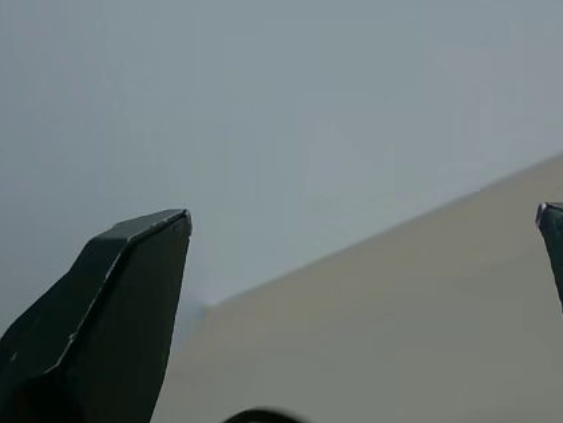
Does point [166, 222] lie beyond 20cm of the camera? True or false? false
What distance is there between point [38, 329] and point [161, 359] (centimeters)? about 3.0cm
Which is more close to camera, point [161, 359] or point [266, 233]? point [161, 359]
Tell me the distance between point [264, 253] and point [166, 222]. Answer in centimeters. about 67.2cm
